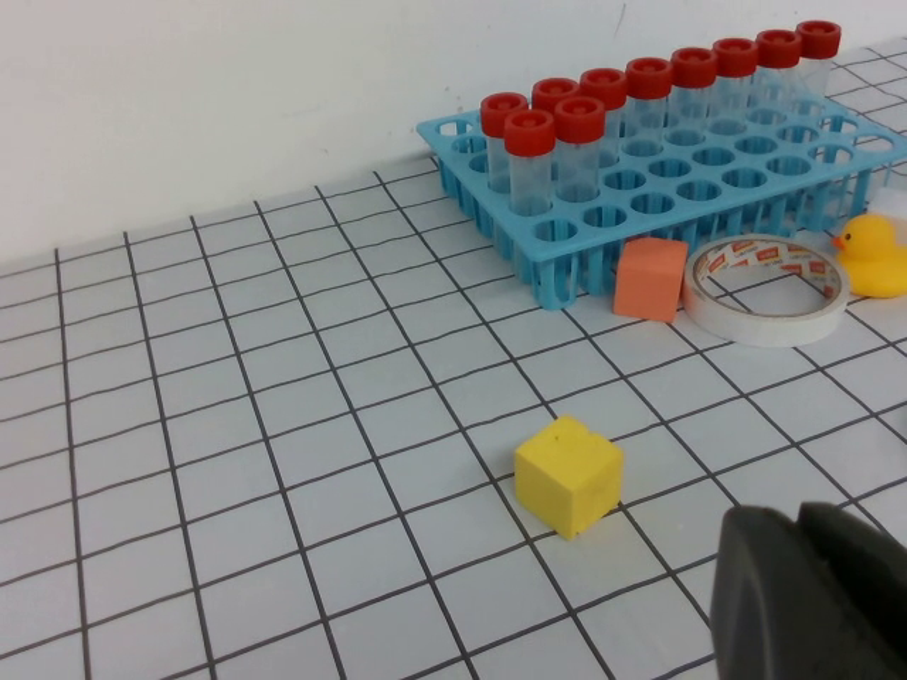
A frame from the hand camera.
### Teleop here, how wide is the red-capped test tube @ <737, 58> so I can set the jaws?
0.026 m

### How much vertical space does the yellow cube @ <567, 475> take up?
0.035 m

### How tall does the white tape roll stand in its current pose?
0.018 m

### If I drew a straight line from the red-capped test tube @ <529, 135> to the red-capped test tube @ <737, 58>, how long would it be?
0.177 m

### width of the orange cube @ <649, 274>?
0.037 m

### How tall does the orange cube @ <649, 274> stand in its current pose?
0.039 m

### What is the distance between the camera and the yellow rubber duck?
0.510 m

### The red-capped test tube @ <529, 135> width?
0.024 m

